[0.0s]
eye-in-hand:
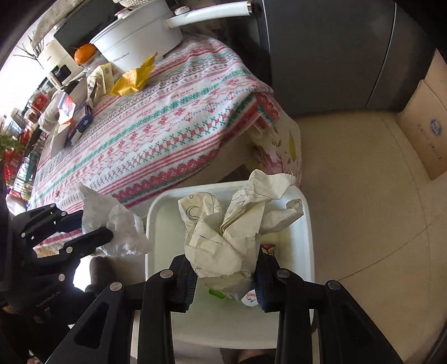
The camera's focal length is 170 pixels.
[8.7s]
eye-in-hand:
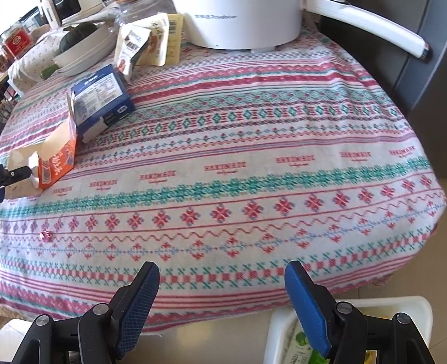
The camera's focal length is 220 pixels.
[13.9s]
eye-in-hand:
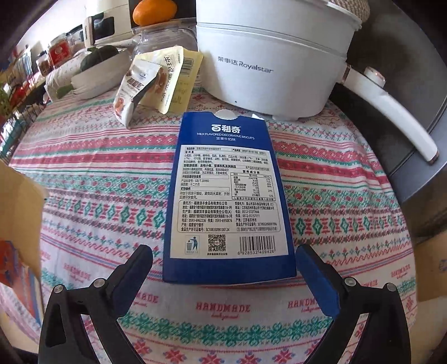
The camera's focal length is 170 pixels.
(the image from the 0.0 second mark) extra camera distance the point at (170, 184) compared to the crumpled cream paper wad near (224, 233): 15cm
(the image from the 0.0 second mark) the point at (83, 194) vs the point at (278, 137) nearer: the point at (83, 194)
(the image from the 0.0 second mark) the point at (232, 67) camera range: 23cm
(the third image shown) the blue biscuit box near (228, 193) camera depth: 12cm
